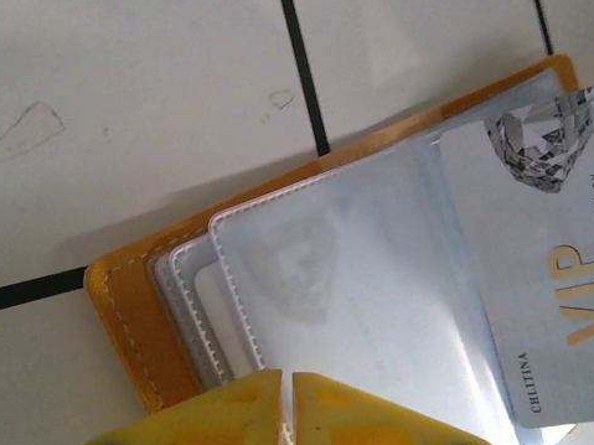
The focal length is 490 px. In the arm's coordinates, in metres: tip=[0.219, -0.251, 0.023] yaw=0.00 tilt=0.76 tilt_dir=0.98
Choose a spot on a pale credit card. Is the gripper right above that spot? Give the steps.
Pale credit card: pixel (563, 184)
Where the gripper would land: (252, 382)
Error right in the picture ~ 0.068 m
Error up in the picture ~ 0.045 m
Picture right, in the arm's axes = (cos(yaw), sin(yaw)) = (cos(0.00), sin(0.00)) = (1.000, 0.000)
Picture up, in the arm's axes = (-sin(yaw), cos(yaw)) = (0.000, 1.000)
Move = error right * picture right + error up * picture up = 0.068 * (1.000, 0.000) + 0.045 * (0.000, 1.000) = (0.068, 0.045) m
Goal = tip + move = (0.219, -0.251) + (0.068, 0.045) = (0.287, -0.206) m
Distance to move = sqrt(0.068**2 + 0.045**2) = 0.082 m
Lined up (within 0.02 m)? 0.082 >= 0.02, so no
